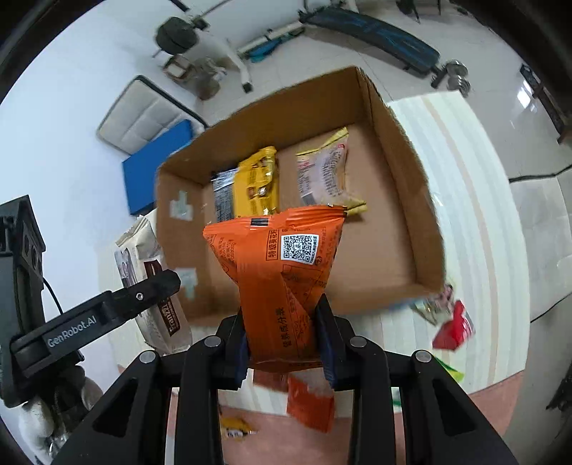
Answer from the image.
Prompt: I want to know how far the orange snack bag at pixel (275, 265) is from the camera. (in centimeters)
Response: Estimated at 8.1 centimeters.

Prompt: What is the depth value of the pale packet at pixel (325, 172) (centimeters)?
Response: 24.9 centimeters, roughly.

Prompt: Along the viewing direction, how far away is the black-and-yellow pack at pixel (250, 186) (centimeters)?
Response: It's about 29.7 centimeters away.

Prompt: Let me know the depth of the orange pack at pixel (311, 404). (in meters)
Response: 0.267 meters or so.

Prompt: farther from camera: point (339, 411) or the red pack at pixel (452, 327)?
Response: Point (339, 411) is the farther one.

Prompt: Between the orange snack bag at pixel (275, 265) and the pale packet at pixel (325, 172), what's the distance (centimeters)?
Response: approx 19.8 centimeters

